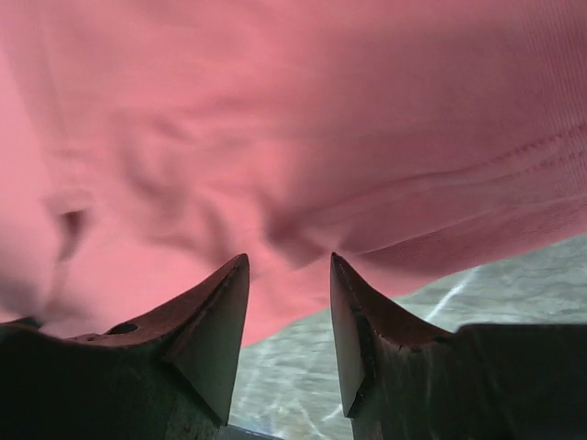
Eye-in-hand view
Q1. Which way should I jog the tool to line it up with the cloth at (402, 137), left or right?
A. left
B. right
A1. B

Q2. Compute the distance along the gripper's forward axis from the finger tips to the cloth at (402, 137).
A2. 0.9 in

